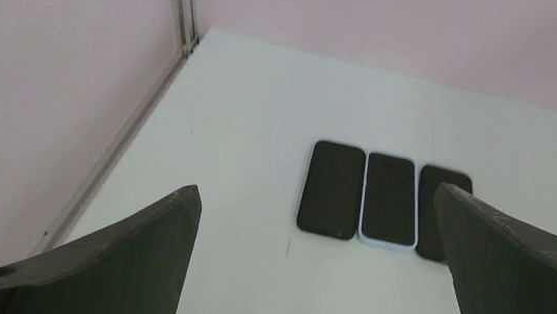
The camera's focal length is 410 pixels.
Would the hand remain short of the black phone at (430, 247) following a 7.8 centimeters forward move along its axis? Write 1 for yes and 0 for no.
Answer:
1
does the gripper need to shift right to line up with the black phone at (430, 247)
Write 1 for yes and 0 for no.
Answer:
1
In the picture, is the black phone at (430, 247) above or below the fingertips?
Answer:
below
